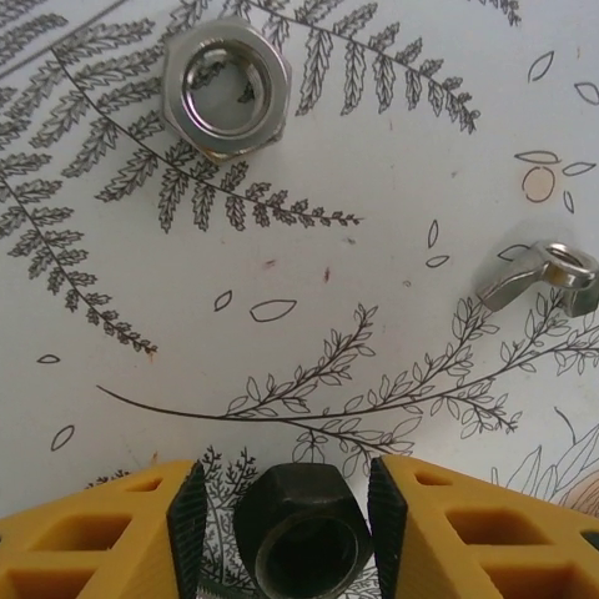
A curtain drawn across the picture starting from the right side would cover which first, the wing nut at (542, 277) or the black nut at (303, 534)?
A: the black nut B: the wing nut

B

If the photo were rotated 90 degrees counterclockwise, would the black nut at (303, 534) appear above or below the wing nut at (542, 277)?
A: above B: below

B

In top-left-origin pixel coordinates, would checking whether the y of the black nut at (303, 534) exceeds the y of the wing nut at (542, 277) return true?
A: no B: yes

B

